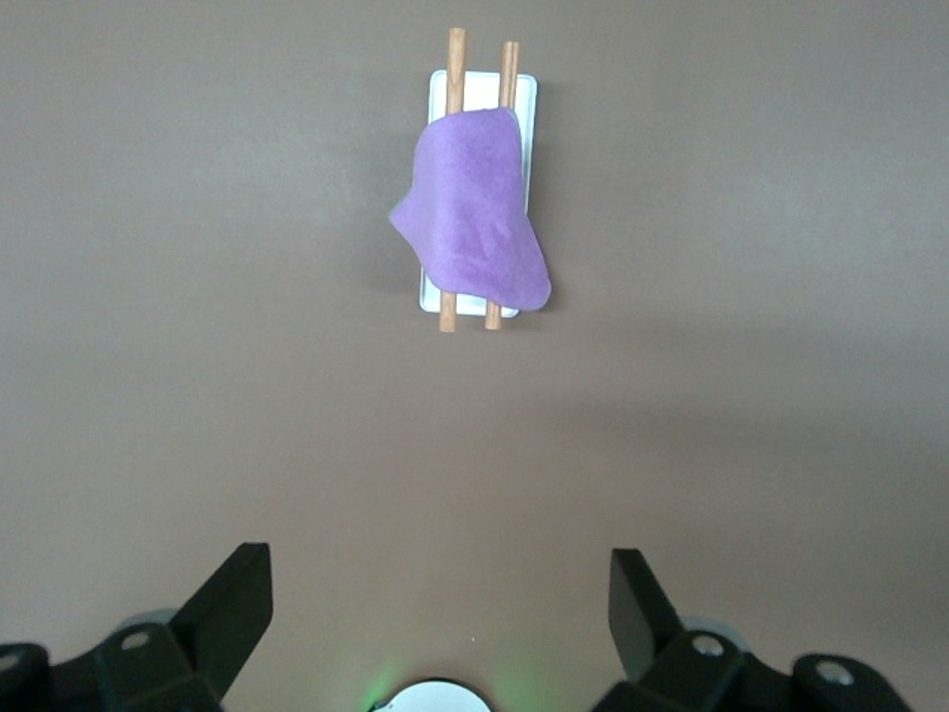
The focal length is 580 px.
- fingertip plane to the towel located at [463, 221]: 0.32 m.
- Hand cam up/down from the tool axis for the towel: Up.
